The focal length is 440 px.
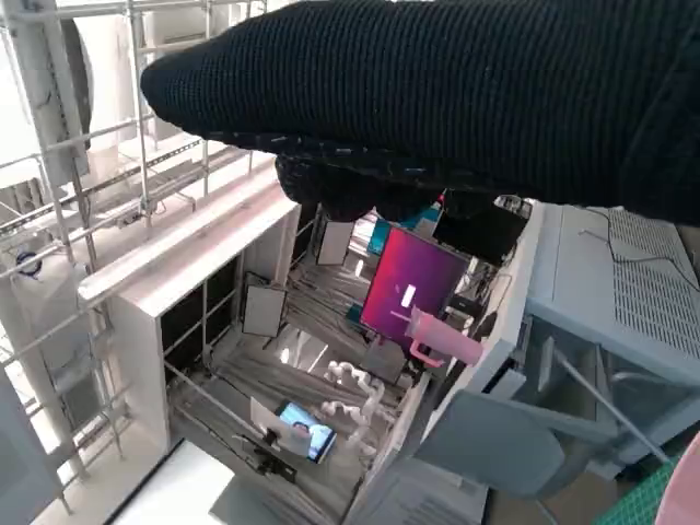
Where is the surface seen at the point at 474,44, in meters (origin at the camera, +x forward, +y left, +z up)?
(0.065, -0.019, 0.032)

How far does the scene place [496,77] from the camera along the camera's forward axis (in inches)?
2.52

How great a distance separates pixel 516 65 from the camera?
0.063 metres

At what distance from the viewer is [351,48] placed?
0.234ft

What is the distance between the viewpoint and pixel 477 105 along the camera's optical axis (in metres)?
0.066

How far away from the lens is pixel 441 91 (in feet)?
0.221

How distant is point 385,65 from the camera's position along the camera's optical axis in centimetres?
6.9

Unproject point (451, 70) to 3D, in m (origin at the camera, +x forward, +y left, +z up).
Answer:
(0.066, -0.016, 0.029)

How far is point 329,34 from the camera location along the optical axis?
73 mm

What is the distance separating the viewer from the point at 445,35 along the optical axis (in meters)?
0.066
